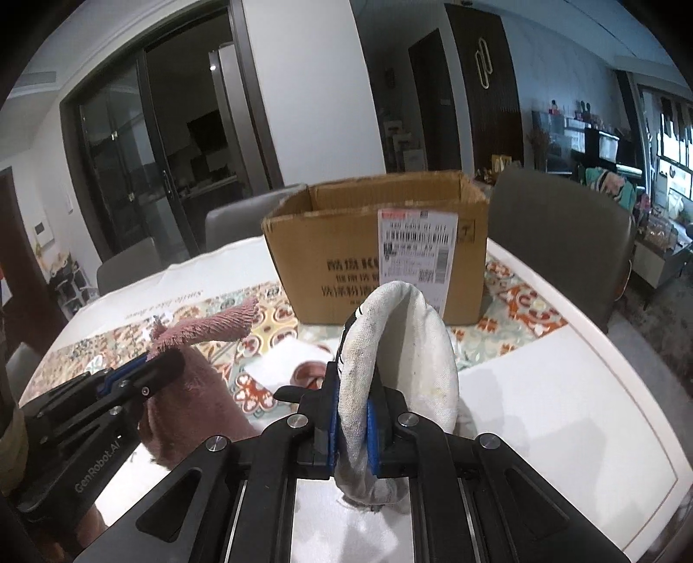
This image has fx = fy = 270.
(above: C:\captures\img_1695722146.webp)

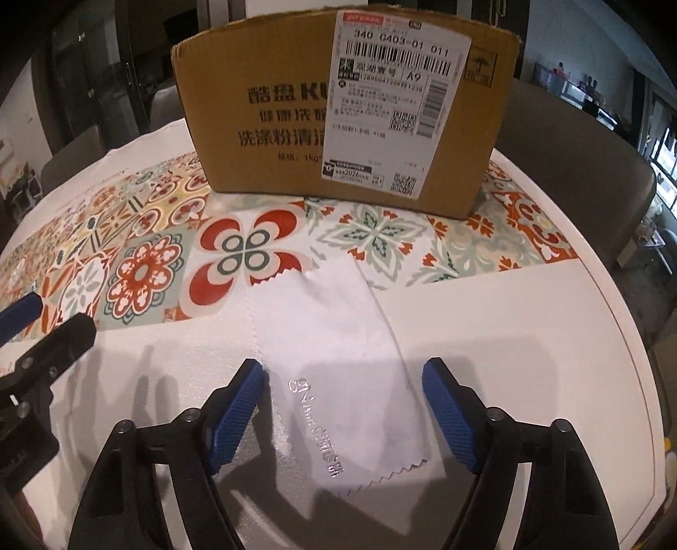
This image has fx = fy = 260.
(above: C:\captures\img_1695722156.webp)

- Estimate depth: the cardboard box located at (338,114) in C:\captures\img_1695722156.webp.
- Somewhere near 136 millimeters.
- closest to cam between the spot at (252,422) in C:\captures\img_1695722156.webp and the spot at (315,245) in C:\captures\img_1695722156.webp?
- the spot at (252,422) in C:\captures\img_1695722156.webp
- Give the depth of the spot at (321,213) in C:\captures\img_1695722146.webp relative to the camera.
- I'd say 244 millimeters.
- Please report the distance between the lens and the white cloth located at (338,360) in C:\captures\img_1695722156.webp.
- I'd say 124 millimeters.
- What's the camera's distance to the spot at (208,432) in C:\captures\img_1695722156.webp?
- Approximately 64 millimeters.
